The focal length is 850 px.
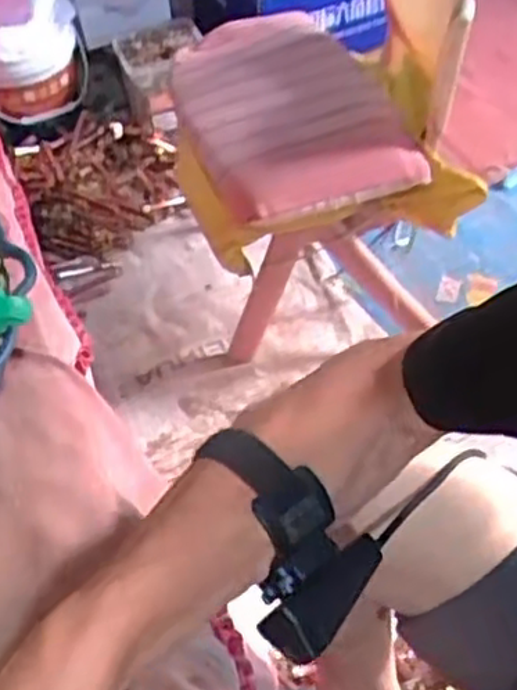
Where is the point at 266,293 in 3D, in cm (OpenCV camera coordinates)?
(1.1, -6.7, 112.7)

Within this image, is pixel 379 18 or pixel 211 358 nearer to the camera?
pixel 211 358

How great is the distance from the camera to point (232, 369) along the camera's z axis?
4.020ft

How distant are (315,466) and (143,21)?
4.859ft

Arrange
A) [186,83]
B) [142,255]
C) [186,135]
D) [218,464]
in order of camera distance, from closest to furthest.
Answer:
1. [218,464]
2. [186,135]
3. [186,83]
4. [142,255]

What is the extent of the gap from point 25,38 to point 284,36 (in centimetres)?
54.9

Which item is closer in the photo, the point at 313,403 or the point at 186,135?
the point at 313,403

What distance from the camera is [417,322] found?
1.24m

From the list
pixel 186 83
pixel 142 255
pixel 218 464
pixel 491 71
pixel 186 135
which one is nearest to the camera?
pixel 218 464

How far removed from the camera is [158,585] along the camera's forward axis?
13.42 inches

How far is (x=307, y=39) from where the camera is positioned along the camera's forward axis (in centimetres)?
122.8

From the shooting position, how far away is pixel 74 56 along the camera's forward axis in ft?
5.25

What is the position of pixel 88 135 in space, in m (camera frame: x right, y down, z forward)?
(-0.314, -0.383, 1.593)

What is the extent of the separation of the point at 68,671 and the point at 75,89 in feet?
4.86

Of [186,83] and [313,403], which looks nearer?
[313,403]

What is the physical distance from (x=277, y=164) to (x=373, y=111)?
17.1cm

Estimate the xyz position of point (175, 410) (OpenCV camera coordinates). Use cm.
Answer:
(-11.6, 9.2, 117.3)

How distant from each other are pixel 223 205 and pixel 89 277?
0.41m

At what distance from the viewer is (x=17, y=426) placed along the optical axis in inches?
22.80

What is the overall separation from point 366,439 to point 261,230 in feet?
2.21

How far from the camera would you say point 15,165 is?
1.48 m

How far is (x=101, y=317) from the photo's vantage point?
131.2 centimetres

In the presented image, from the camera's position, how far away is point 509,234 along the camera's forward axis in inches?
55.72
